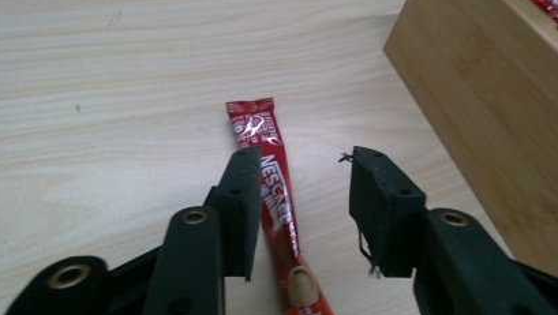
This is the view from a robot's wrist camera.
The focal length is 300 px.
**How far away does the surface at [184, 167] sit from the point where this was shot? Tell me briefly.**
Roughly 6.1 inches from the viewpoint.

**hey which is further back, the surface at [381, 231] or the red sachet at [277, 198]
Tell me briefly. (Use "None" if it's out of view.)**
That would be the red sachet at [277, 198].

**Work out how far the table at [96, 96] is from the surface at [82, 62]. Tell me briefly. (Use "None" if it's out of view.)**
Estimated: 1.2 inches.

